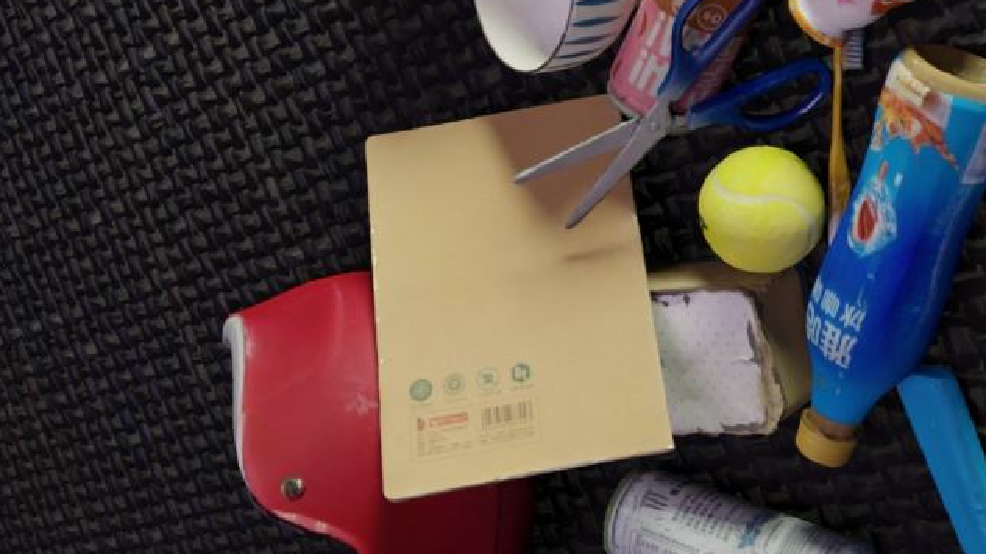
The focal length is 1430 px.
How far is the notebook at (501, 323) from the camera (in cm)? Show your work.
Edges: (468, 119), (532, 476)
Real size ≈ 19.2 cm
Apparent size = sqrt((532 - 468)^2 + (476 - 119)^2) = 363 px
Distance = focal length * real size / apparent size = 1430 * 19.2 / 363 = 75.6 cm
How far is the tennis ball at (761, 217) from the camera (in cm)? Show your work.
Edges: (697, 209), (825, 209)
Real size ≈ 6.6 cm
Apparent size = 825 - 697 = 128 px
Distance = focal length * real size / apparent size = 1430 * 6.6 / 128 = 73.7 cm
